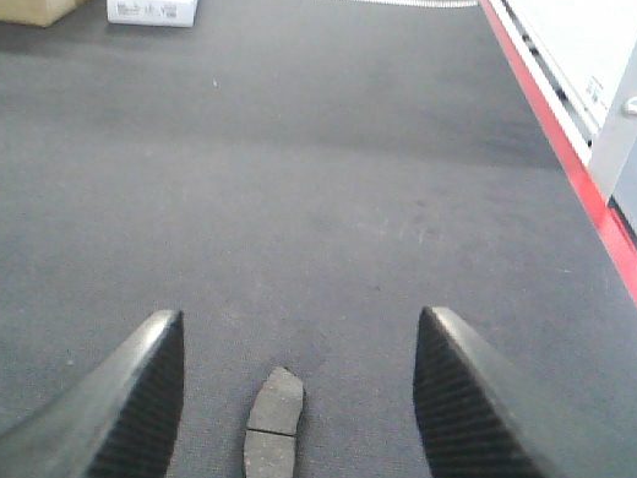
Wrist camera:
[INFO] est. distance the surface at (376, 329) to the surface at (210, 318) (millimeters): 130
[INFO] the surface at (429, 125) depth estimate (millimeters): 768
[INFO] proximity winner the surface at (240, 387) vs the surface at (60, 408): surface at (60, 408)
